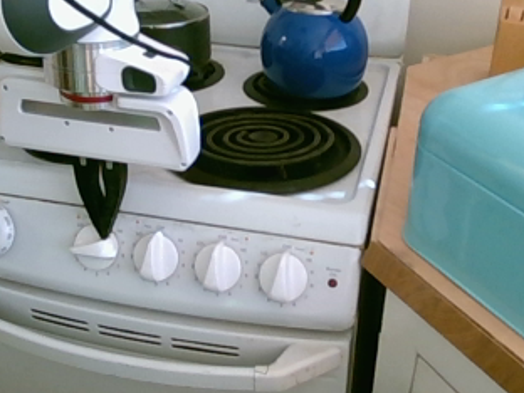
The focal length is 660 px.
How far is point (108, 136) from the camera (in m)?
0.62
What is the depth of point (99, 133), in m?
0.62
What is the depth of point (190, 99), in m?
0.61
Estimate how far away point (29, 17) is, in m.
0.46
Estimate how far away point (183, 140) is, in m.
0.60
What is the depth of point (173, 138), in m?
0.61
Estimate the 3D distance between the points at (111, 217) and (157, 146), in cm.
10.6
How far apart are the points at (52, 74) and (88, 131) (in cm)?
6.7
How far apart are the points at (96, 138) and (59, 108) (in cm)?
4.4
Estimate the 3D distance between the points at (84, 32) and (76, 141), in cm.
15.6
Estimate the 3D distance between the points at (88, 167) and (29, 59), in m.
0.12
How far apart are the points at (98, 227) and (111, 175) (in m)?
0.07
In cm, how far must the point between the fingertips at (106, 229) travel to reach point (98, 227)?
1.4
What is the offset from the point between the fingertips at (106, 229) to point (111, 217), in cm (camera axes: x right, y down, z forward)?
1.1, -1.4, -2.2
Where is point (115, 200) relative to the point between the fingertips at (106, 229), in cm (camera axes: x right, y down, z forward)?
1.6, -3.1, -3.0
